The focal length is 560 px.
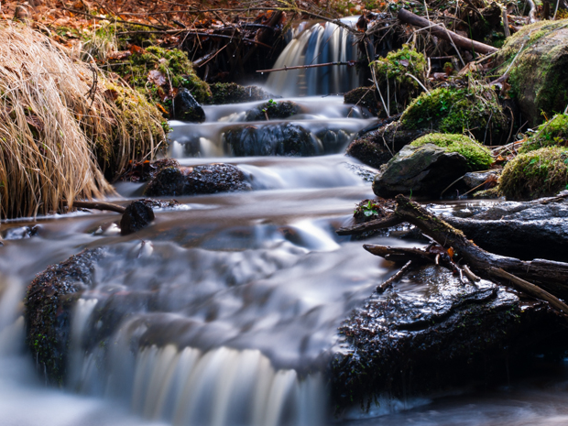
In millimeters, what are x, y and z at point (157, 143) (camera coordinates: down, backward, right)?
(-770, -6346, -1395)

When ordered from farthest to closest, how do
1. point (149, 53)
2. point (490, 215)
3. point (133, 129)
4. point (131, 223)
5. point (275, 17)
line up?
point (275, 17), point (149, 53), point (133, 129), point (131, 223), point (490, 215)

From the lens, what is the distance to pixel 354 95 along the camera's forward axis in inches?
306

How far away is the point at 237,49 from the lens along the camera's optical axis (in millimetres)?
9498

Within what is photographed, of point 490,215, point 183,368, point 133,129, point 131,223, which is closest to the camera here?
point 183,368

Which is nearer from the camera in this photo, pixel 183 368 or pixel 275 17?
pixel 183 368

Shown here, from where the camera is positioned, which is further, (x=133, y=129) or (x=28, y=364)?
(x=133, y=129)

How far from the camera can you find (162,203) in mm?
4945

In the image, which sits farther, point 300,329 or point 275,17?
point 275,17

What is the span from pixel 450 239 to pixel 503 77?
12.2 ft

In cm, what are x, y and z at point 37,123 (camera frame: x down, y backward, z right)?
(-72, -470, -198)

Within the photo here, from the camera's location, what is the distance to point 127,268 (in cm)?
353

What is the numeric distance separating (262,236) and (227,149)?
2938 mm

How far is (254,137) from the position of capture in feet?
21.9

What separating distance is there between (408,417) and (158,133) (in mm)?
4599

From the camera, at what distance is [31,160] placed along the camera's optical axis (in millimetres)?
4615

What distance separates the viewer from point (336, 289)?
3.09m

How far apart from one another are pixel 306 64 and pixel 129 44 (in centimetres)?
274

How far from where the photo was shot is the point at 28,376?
3.12 metres

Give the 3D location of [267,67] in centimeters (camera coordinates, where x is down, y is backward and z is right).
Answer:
(-251, -974, -27)

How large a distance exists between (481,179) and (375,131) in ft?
6.33

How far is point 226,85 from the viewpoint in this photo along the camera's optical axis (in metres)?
8.65

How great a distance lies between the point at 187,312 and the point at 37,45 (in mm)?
3584
